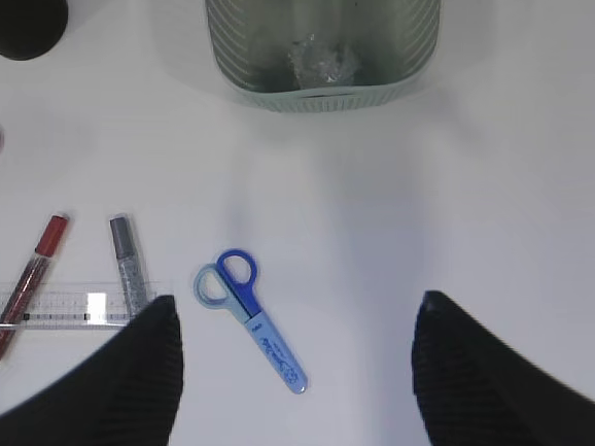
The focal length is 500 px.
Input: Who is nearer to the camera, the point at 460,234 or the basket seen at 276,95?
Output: the basket seen at 276,95
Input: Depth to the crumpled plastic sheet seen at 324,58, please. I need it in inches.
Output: 16 inches
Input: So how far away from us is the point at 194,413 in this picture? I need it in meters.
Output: 0.41 meters
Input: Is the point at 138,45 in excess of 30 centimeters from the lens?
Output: yes
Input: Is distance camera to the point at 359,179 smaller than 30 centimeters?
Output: no
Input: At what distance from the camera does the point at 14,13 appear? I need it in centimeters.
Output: 38 centimeters
